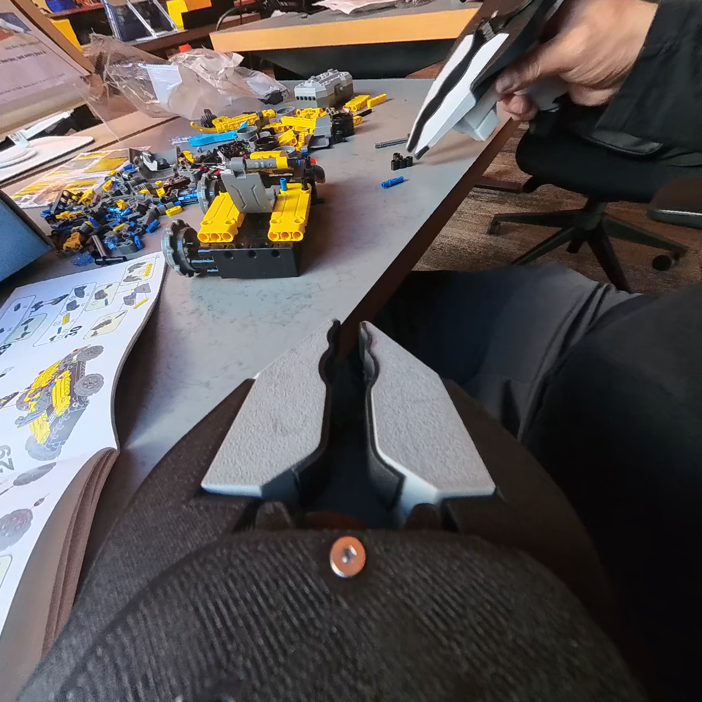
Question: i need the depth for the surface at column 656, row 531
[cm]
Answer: 12

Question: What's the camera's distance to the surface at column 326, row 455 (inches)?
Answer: 3

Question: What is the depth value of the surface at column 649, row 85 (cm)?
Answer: 25

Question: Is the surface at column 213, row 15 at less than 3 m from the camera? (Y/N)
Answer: Y

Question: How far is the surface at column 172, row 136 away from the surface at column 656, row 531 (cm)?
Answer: 70

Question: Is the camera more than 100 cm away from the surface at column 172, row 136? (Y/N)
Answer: N

